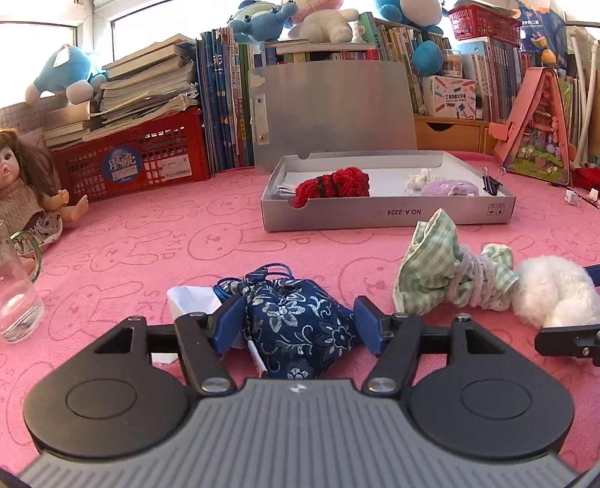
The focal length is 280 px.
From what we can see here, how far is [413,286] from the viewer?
0.510 ft

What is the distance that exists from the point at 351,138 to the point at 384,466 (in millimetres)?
527

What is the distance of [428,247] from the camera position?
0.15 meters

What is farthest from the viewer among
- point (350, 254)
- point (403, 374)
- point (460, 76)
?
point (460, 76)

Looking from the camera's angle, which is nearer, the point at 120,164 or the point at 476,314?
the point at 476,314

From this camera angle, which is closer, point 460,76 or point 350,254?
point 350,254

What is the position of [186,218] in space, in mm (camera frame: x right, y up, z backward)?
(-150, 24, -351)

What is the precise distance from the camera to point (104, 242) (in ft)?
1.02

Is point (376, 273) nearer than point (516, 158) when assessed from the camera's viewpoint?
Yes

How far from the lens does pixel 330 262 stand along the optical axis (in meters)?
0.24

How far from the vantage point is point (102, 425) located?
1.48 inches

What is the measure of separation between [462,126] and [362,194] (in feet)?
1.42

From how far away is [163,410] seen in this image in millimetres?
47

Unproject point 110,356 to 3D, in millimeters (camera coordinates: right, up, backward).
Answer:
(-54, -34, -61)

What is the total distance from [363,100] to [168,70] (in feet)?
1.23

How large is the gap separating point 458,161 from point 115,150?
2.122 ft

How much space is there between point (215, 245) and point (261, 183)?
0.20 metres

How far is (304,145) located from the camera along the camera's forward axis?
50.4cm

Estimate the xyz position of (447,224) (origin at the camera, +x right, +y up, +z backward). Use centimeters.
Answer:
(8.9, 0.7, -15.2)

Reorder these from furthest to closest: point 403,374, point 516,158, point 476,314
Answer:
point 516,158
point 476,314
point 403,374

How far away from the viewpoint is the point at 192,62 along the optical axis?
420 mm

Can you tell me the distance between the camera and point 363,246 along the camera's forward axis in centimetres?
25.9

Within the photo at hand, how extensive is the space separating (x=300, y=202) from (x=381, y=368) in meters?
0.24
